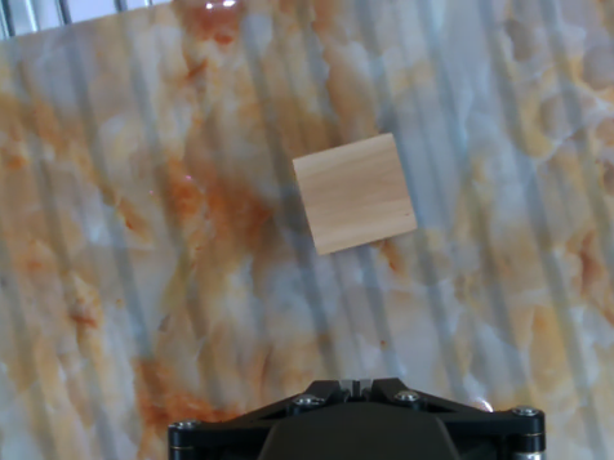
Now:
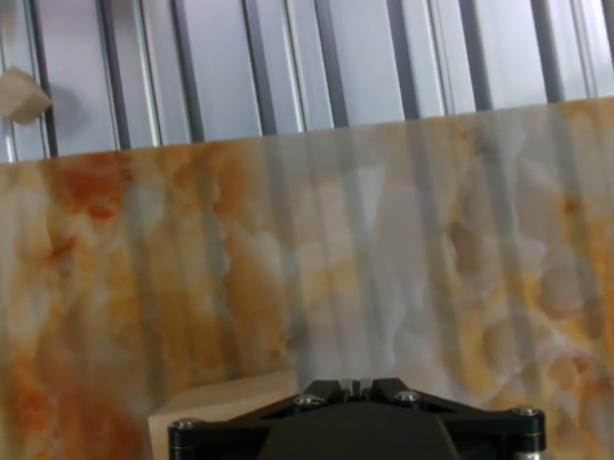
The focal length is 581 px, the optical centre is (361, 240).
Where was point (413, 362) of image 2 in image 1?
[483, 135]
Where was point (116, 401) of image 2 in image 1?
[251, 186]
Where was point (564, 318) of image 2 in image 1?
[605, 88]
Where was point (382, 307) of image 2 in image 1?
[455, 93]
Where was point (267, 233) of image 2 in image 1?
[356, 43]
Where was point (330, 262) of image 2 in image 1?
[409, 61]
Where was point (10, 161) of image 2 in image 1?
[147, 5]
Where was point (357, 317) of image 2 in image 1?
[435, 104]
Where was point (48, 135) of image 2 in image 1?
out of view
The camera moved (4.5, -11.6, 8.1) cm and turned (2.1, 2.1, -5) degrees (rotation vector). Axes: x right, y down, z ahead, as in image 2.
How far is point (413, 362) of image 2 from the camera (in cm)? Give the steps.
Match in image 1: (483, 135)
Lens distortion: small
With the camera's turn undone = (483, 135) rotated by (-2.1, -2.1, 5) degrees = (468, 167)
Shift in y = 167 - 362 = -195 px
Pixels from centre = 167 - 240 = -73 px
Depth = (focal length * move down - pixels from centre * move ahead) / shift = (581 * (-11.6) - (-73) * 8.1) / (-195) = (-6739.6 - (-591.3)) / (-195) = -6148.3 / (-195) = 31.5 cm
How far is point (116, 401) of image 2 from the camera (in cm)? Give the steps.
Match in image 1: (251, 186)
Lens distortion: small
With the camera's turn undone = (251, 186) rotated by (-2.1, -2.1, 5) degrees = (233, 197)
Shift in y = 197 - 401 = -204 px
Pixels from centre = 197 - 240 = -43 px
Depth = (focal length * move down - pixels from centre * move ahead) / shift = (581 * (-11.6) - (-43) * 8.1) / (-204) = (-6739.6 - (-348.3)) / (-204) = -6391.3 / (-204) = 31.3 cm
